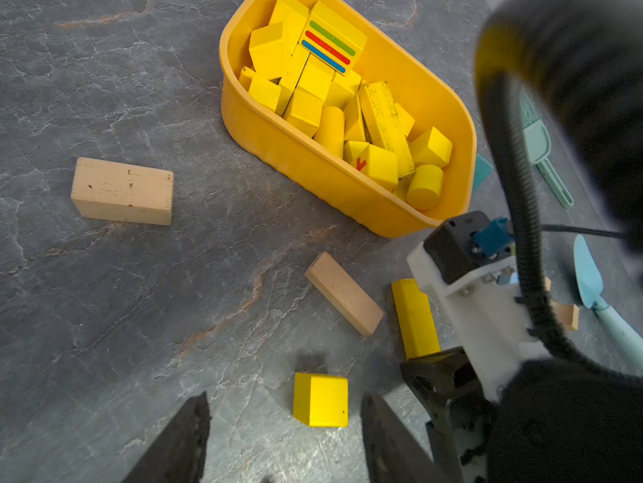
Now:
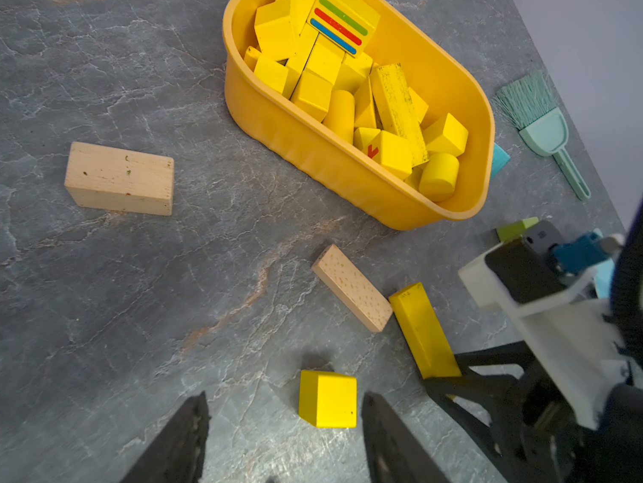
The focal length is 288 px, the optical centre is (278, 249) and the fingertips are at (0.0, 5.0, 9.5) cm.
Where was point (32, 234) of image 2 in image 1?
[39, 244]
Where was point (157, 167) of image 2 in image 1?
[158, 179]
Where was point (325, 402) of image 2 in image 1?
[317, 402]
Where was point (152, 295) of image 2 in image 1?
[152, 301]
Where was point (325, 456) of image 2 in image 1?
[319, 455]
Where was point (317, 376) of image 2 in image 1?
[310, 378]
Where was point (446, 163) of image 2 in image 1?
[431, 174]
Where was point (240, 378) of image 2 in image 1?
[237, 380]
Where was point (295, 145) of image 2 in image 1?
[288, 158]
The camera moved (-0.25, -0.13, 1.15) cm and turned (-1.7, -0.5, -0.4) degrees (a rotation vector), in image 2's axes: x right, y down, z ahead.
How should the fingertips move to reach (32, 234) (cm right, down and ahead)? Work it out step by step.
Match in image 1: (39, 244)
Lens distortion: small
Corrected for the turn = (39, 244) rotated by (1.7, 0.5, 0.4) degrees = (43, 234)
Disparity in x = 43 - 32 = 11 px
Pixels from centre = 43 - 278 = -235 px
Depth = (focal length * move right - pixels from centre * move ahead) / disparity = (288 * (-0.25) - (-235) * 1.15) / 11 = (-72 - (-270.25)) / 11 = 198.25 / 11 = 18.0 cm
Right of the camera = (x - centre x) * depth / focal length = (32 - 278) * 18.0 / 288 = -15.4 cm
Down from the camera = (y - centre y) * depth / focal length = (234 - 249) * 18.0 / 288 = -0.9 cm
Offset = (right, down, depth) - fingertips = (-15.4, -0.9, 18.0) - (0.0, 5.0, 9.5) = (-15.4, -5.9, 8.5) cm
If I closed now, would that point be between the fingertips? no
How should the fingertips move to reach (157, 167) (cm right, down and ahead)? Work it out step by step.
Match in image 1: (158, 179)
Lens distortion: small
Corrected for the turn = (158, 179) rotated by (1.7, 0.5, 0.4) degrees = (161, 169)
Disparity in x = 161 - 157 = 4 px, too small to triangulate
Depth ~ 19.0 cm
Right of the camera ~ -8.0 cm
Down from the camera ~ -5.1 cm
Offset = (right, down, depth) - fingertips = (-8.0, -5.1, 19.0) - (0.0, 5.0, 9.5) = (-8.0, -10.1, 9.5) cm
If I closed now, would that point be between the fingertips? no
